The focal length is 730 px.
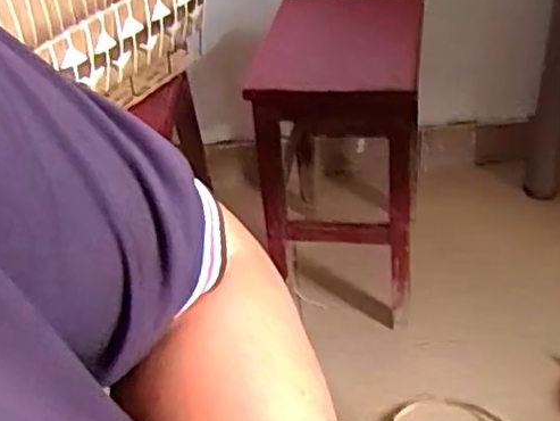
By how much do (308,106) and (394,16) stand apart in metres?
0.31

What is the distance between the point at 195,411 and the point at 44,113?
0.402 feet

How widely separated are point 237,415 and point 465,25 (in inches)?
49.66

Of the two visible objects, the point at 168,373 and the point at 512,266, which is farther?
the point at 512,266

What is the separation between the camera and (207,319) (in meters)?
0.30

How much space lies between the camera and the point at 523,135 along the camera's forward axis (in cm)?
153.7

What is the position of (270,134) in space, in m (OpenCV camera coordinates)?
(-0.013, -0.109, 1.063)

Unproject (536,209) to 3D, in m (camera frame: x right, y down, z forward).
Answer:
(0.514, -0.001, 1.465)

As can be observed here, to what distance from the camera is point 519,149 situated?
5.084 feet

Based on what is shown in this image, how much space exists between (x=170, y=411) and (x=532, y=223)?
127.0cm

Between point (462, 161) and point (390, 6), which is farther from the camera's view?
point (462, 161)

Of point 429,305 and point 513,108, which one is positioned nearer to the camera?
point 429,305

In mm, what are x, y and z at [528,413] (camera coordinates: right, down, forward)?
(393, 320, 1147)

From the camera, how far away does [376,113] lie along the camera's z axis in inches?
39.66

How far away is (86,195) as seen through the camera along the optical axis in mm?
257

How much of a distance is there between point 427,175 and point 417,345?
40.2 centimetres

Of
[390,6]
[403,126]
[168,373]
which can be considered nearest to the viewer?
[168,373]

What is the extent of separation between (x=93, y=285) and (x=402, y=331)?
1110mm

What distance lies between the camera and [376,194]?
1.62 meters

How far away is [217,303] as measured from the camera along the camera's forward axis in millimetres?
300

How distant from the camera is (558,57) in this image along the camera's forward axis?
4.520ft

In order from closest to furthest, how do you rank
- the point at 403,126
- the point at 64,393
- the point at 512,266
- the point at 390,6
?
the point at 64,393
the point at 403,126
the point at 390,6
the point at 512,266

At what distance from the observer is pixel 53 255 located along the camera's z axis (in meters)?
0.25
